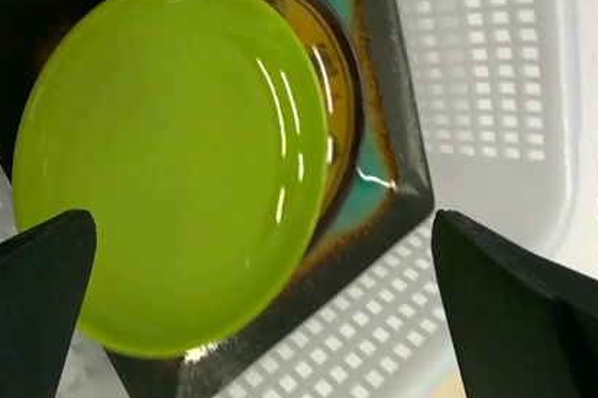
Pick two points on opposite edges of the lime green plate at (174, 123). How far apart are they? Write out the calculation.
Real size: about 13.4 cm
Edges: (88, 16), (264, 307)
Size in the image = sqrt((264 - 88)^2 + (307 - 16)^2) = 340 px
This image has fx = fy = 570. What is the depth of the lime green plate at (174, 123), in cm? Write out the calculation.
Depth = focal length * real size / size in the image = 570 * 13.4 / 340 = 22.5 cm
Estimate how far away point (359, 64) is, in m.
0.284
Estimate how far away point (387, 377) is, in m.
0.264
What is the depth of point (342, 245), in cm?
30.5
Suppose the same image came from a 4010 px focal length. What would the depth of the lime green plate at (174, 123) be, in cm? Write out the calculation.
Depth = focal length * real size / size in the image = 4010 * 13.4 / 340 = 158.0 cm
